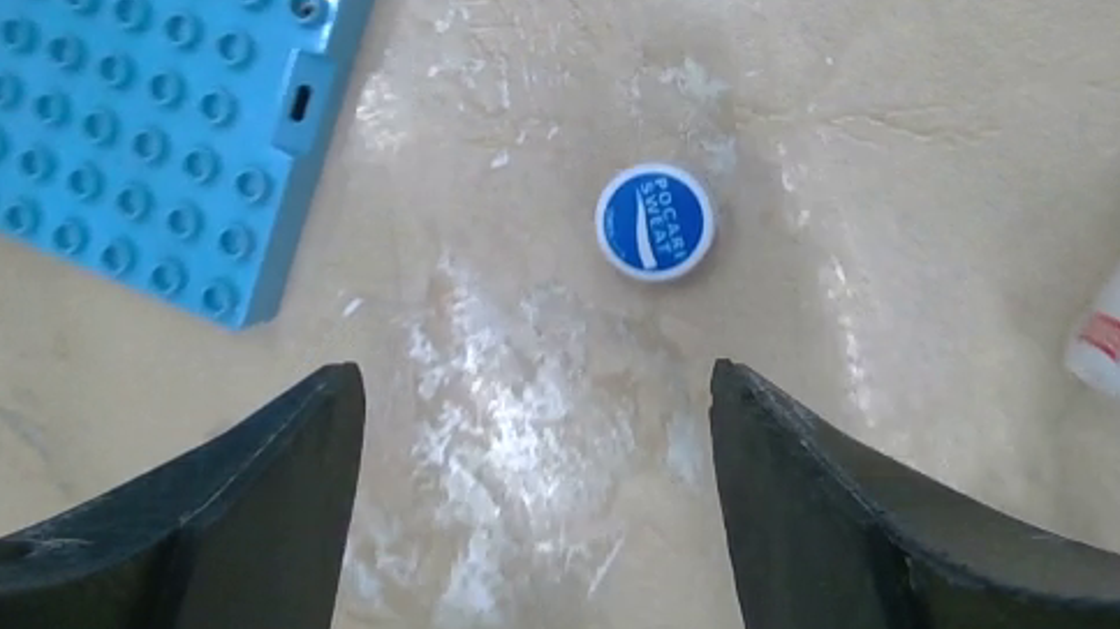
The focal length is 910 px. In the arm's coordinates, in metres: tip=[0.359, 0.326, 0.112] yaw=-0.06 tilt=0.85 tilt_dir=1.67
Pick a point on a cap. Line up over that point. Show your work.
Cap: at (653, 213)
Where the gripper would land: (599, 329)
Gap right in the picture: about 0.015 m
Gap up in the picture: about 0.030 m
Picture right, in the arm's axes = (cos(yaw), sin(yaw)) = (cos(-0.06), sin(-0.06)) = (0.998, -0.060)
Picture up, in the arm's axes = (-sin(yaw), cos(yaw)) = (0.060, 0.998)
Move = gap right * picture right + gap up * picture up = 0.015 * (0.998, -0.060) + 0.030 * (0.060, 0.998) = (0.017, 0.029) m
Goal = tip + move = (0.359, 0.326) + (0.017, 0.029) = (0.376, 0.355) m
Distance to move = sqrt(0.017^2 + 0.029^2) = 0.034 m
Lined up to begin with (within 0.02 m)? 0.034 >= 0.02, so no
